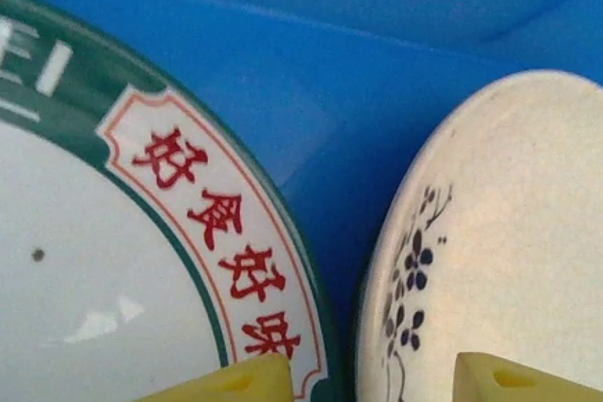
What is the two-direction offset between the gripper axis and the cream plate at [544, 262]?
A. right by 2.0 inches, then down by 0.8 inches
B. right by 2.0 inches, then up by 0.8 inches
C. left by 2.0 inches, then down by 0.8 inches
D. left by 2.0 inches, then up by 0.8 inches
A. right by 2.0 inches, then down by 0.8 inches
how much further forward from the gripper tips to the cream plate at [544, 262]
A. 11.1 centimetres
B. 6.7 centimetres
B. 6.7 centimetres
